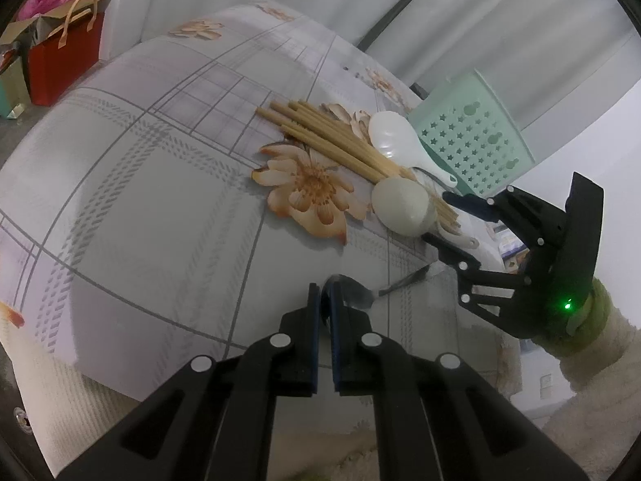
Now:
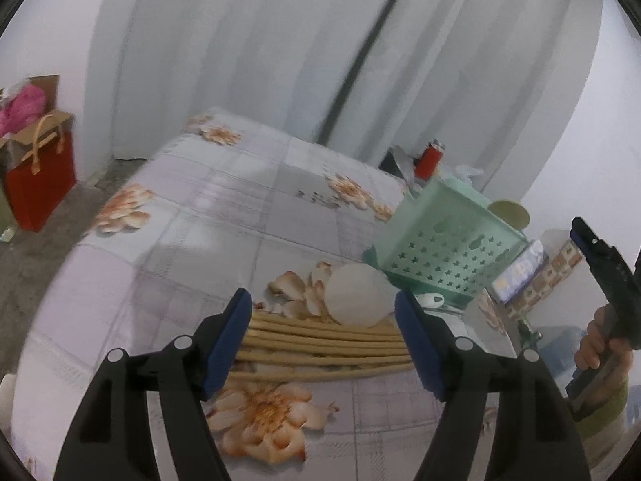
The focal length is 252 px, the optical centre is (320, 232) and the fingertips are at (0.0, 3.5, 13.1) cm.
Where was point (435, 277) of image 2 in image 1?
[454, 159]
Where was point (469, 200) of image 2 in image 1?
[494, 96]
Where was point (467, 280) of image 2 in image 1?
[479, 175]
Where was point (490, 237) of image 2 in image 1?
[506, 139]
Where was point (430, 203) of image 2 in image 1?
[464, 85]
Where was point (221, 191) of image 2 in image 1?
[281, 41]
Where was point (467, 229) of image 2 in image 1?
[489, 121]
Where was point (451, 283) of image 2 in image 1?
[465, 171]
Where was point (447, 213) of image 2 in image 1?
[476, 99]
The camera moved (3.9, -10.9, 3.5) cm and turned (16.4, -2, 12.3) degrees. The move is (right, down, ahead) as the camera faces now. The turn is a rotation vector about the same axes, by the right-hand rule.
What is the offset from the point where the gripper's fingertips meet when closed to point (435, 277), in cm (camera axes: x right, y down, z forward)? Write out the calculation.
Match in image 1: (454, 159)
Lens distortion: too large to triangulate
Depth: about 28.9 cm
Right of the camera: about 14.4 cm
Down from the camera: about 5.6 cm
From the fingertips = (right, down, depth) - fingertips = (14.4, 5.6, 28.9) - (0.0, 3.5, 13.1) = (14.4, 2.1, 15.8) cm
Is that point where the fingertips would close? no
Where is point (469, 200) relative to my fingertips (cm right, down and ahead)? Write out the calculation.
Match in image 1: (494, 96)
Lens distortion: too large to triangulate
Depth: about 21.8 cm
Right of the camera: about 14.9 cm
Down from the camera: about -3.2 cm
From the fingertips = (right, down, depth) - fingertips = (14.9, -3.2, 21.8) - (0.0, 3.5, 13.1) = (14.9, -6.7, 8.7) cm
Is that point where the fingertips would close? no
